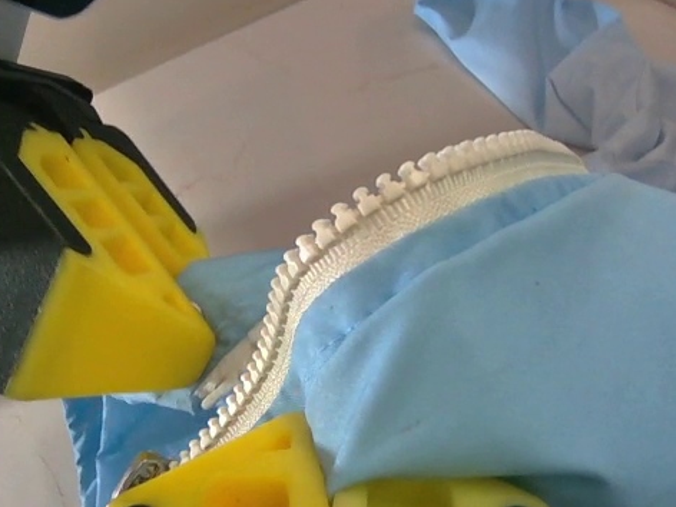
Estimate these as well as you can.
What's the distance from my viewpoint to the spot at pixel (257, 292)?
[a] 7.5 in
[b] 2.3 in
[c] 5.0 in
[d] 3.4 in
[c] 5.0 in
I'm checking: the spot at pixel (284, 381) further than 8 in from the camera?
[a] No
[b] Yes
[a] No
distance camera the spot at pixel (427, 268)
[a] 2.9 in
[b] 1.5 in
[a] 2.9 in
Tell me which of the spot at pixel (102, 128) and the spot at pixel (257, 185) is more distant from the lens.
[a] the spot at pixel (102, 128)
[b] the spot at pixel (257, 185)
[b] the spot at pixel (257, 185)
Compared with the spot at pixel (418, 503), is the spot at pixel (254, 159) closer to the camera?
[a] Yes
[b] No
[b] No
